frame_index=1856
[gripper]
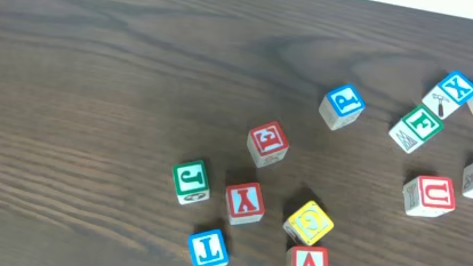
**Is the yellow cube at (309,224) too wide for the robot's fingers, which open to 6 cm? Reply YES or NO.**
NO.

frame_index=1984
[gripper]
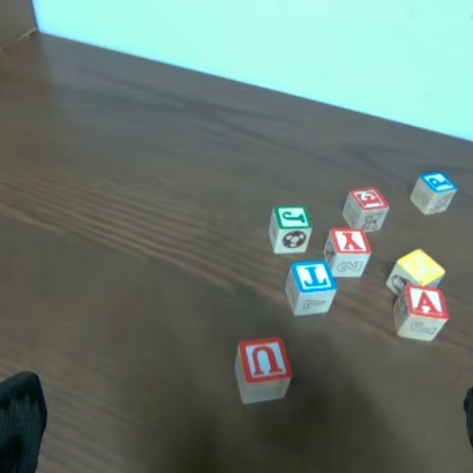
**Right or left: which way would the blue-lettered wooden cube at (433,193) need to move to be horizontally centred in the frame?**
Left.

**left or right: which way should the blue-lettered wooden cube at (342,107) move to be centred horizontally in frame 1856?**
Left.

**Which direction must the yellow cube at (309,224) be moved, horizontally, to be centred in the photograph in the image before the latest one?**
Left.

